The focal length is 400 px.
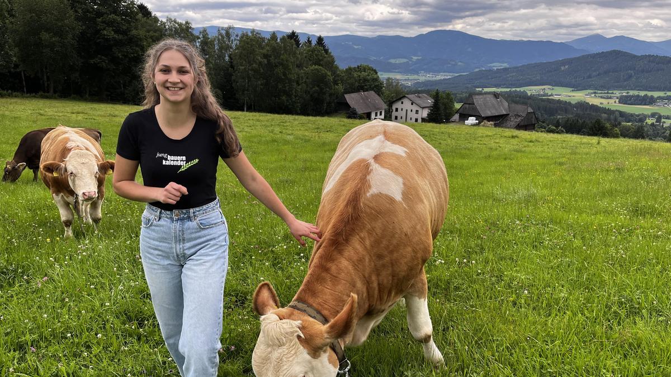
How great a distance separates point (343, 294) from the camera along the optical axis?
293 centimetres

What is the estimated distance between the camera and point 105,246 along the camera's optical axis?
630 centimetres

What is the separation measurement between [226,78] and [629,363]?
74.3 metres

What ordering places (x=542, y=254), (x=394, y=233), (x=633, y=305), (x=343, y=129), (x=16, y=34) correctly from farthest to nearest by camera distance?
(x=16, y=34) → (x=343, y=129) → (x=542, y=254) → (x=633, y=305) → (x=394, y=233)

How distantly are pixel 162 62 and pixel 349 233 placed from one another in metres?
2.01

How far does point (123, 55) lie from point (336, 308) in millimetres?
61531

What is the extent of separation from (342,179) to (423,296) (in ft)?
4.67

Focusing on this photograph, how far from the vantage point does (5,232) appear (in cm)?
691

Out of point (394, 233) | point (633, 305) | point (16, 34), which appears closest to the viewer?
point (394, 233)

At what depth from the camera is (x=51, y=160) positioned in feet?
25.9

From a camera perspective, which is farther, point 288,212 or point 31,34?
point 31,34

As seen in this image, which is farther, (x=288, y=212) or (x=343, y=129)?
(x=343, y=129)

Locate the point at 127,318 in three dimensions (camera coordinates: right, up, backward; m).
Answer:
(-2.46, -1.54, -4.68)

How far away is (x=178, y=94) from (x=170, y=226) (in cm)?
103

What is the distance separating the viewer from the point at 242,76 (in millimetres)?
66500

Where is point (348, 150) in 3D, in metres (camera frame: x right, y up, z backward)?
(0.17, 0.50, -5.25)

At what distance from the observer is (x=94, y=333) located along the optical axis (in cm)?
432

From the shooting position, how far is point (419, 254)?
3580mm

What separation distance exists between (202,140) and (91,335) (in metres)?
2.72

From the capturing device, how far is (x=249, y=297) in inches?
201

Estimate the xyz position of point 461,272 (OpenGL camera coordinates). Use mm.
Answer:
(1765, -1179, -5562)

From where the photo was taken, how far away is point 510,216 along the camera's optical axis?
785 centimetres

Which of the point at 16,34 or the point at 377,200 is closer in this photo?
the point at 377,200
